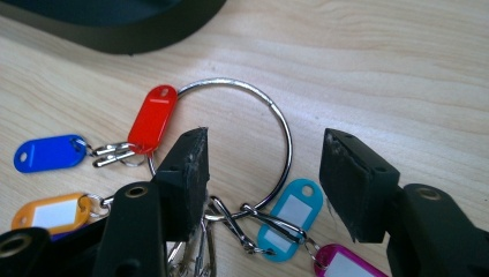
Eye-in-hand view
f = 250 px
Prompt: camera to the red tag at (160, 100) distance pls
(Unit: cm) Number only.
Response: 15.5

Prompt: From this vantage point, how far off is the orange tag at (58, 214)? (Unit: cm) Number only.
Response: 14.4

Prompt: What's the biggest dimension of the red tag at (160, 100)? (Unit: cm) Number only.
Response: 4.6

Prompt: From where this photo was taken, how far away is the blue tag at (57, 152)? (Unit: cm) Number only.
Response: 15.4

